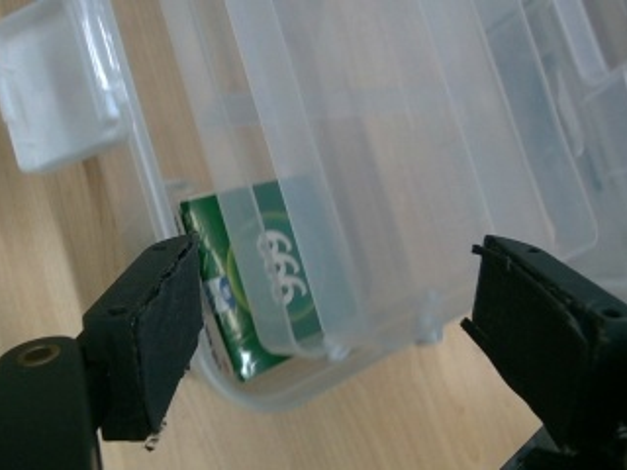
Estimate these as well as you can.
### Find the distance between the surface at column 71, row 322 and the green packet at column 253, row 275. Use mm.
106 mm

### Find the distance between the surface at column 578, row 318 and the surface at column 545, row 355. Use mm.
12 mm

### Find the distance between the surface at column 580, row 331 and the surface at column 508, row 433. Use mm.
385 mm

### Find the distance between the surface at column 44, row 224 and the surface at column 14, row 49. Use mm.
86 mm

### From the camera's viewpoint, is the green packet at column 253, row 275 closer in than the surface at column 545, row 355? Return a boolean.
false

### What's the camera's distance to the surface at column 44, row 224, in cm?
22 cm

